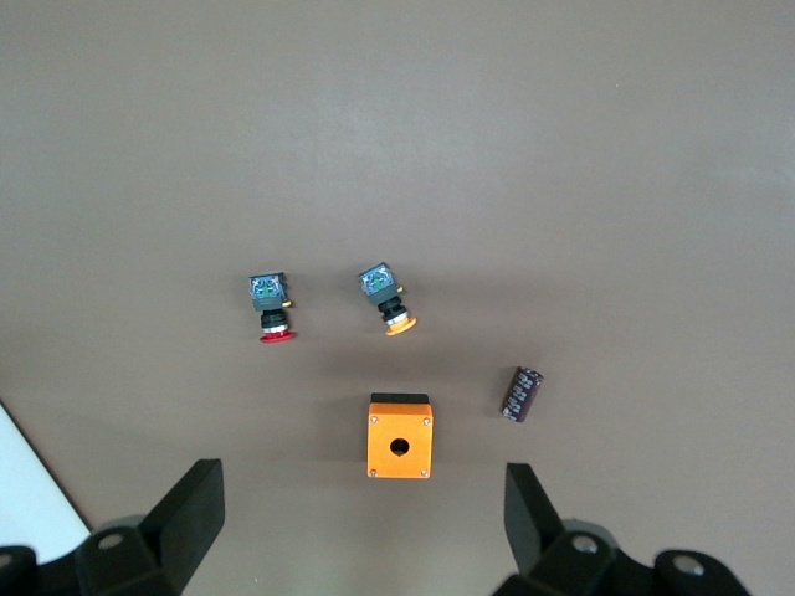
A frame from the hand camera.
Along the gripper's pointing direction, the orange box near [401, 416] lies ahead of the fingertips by 0.366 m.
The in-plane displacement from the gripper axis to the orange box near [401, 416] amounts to 0.016 m to the right and 0.115 m down.
